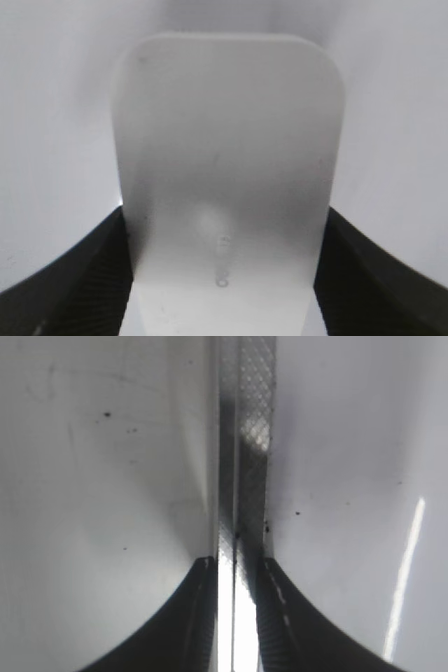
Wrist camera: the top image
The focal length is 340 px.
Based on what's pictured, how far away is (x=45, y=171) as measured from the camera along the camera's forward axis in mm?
197

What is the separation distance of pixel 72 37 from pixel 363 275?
0.172 meters

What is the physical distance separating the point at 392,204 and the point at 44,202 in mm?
216

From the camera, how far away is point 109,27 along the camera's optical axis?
0.177 meters

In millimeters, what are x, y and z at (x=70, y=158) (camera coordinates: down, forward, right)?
(2, 196, -88)

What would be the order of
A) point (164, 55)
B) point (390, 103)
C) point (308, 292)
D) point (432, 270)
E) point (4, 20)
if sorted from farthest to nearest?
1. point (432, 270)
2. point (390, 103)
3. point (4, 20)
4. point (308, 292)
5. point (164, 55)

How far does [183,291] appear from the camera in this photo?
4.65 inches

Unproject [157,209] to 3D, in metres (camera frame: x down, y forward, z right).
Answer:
(0.017, 0.104, -0.021)

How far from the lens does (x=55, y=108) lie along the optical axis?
0.614 feet

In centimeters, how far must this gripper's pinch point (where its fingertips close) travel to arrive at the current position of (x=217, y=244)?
1.3

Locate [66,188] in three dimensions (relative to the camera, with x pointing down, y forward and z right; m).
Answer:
(0.019, 0.201, -0.092)

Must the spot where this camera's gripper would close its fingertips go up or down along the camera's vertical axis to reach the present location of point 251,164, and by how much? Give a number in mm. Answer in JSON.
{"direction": "up", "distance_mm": 23}

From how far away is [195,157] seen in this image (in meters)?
0.098

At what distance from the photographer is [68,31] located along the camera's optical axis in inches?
6.94

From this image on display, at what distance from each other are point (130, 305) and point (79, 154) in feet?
0.355

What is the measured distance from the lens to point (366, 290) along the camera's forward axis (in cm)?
7.3

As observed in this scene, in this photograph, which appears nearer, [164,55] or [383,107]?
[164,55]

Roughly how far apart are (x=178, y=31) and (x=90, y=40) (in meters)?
0.045

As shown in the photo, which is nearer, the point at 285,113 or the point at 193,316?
the point at 285,113

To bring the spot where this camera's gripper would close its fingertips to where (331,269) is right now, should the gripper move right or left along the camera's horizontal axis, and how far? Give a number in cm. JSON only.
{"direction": "right", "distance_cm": 3.1}

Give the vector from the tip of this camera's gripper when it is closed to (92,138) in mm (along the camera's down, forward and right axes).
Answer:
(-35, 73, -74)

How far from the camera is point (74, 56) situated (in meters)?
0.180

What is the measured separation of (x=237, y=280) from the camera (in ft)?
0.379

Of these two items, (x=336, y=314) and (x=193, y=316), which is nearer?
(x=336, y=314)

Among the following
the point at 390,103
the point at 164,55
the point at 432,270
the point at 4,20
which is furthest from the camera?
the point at 432,270

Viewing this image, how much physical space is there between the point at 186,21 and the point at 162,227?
0.386 ft
